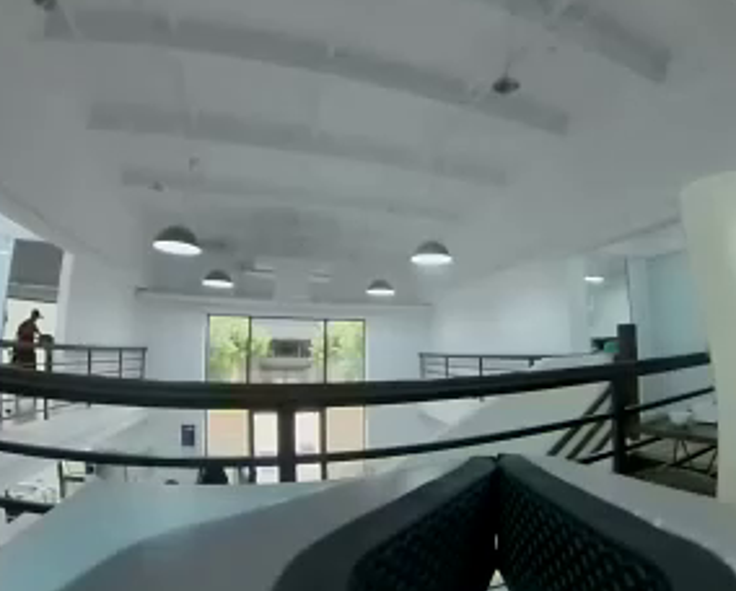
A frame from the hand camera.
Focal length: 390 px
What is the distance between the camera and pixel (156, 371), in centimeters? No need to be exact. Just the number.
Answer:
736
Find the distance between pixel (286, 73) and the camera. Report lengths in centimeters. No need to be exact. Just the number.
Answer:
384
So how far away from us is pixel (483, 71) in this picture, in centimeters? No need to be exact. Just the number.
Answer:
347
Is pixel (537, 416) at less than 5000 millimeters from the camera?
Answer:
yep
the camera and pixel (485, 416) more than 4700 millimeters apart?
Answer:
nope
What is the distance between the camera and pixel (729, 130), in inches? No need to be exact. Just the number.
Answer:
85
